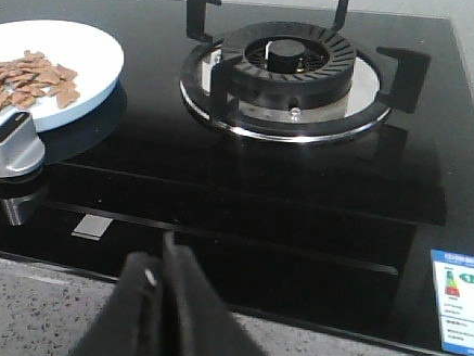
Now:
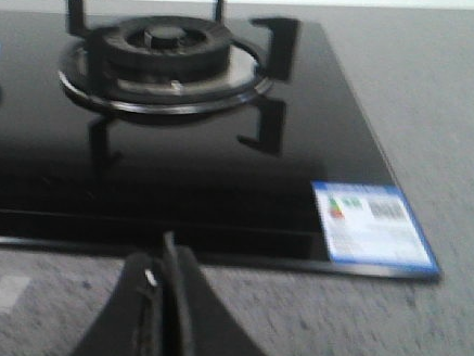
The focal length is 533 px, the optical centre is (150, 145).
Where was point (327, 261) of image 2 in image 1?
[439, 345]
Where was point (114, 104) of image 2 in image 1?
[234, 130]
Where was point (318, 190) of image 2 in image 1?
[437, 261]
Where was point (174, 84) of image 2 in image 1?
[293, 111]
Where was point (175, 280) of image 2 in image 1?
on the gripper
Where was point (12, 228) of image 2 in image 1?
hidden
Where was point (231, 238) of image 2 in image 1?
[347, 307]
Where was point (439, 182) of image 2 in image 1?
out of view
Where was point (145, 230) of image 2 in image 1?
[266, 288]
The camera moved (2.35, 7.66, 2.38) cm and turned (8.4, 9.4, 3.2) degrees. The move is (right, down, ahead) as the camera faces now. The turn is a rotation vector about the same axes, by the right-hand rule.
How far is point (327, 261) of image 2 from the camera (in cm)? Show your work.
Same point in image 1: (439, 345)
Lens distortion: small
Corrected for the turn = (439, 345) rotated by (-8.4, -9.4, -3.2) degrees = (361, 406)
Parallax in y = 406 - 261 = 145 px
Pixels from centre = 406 - 145 = 261 px
Depth = (focal length * move down - pixels from centre * move ahead) / parallax = (533 * 7.66 - 261 * 2.38) / 145 = (4082.78 - 621.18) / 145 = 3461.6 / 145 = 23.9 cm
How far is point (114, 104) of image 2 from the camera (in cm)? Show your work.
Same point in image 1: (234, 130)
Lens distortion: small
Corrected for the turn = (234, 130) rotated by (-8.4, -9.4, -3.2) degrees = (147, 206)
Parallax in y = 206 - 104 = 102 px
Pixels from centre = 206 - 145 = 61 px
Depth = (focal length * move down - pixels from centre * move ahead) / parallax = (533 * 7.66 - 61 * 2.38) / 102 = (4082.78 - 145.18) / 102 = 3937.6 / 102 = 38.6 cm
